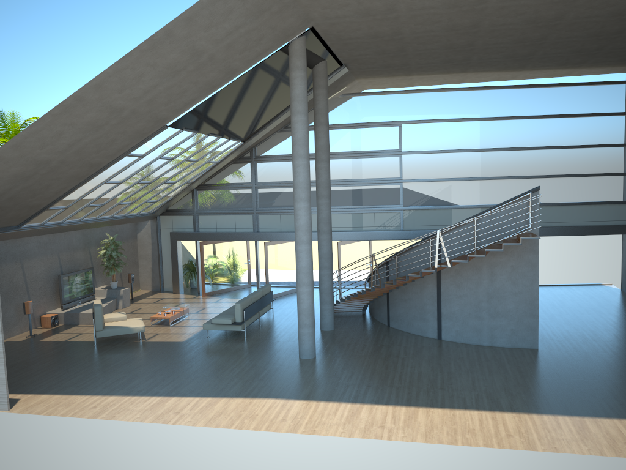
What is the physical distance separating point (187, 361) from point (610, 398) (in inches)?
329

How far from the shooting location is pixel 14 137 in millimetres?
9015

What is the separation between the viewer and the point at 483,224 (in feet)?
40.3

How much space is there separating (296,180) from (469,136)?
25.9 feet

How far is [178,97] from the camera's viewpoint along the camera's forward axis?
1107cm

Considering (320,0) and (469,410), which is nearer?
(469,410)

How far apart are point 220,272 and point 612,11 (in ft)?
46.4

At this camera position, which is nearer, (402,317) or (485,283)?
(485,283)

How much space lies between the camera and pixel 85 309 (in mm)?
16136

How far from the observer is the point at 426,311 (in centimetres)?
1330

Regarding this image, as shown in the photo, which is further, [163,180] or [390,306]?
[163,180]

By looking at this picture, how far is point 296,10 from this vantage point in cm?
1018

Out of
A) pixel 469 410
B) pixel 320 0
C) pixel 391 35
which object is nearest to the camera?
pixel 469 410

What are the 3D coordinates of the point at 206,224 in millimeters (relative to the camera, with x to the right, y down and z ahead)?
(-3800, -361, 19425)

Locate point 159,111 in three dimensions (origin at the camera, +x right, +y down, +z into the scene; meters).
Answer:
(-3.18, -2.56, 11.20)

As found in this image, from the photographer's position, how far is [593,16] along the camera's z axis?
11259 mm

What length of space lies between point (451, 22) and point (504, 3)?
1.33 m

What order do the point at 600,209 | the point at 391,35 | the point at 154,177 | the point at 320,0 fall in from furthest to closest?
the point at 600,209
the point at 154,177
the point at 391,35
the point at 320,0

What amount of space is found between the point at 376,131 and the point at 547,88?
17.9ft

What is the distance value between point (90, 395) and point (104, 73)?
19.3ft

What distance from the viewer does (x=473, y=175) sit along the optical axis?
1725cm

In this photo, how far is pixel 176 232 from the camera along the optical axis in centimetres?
1963

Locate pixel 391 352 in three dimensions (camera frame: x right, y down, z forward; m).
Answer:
(1.77, 2.65, 12.22)
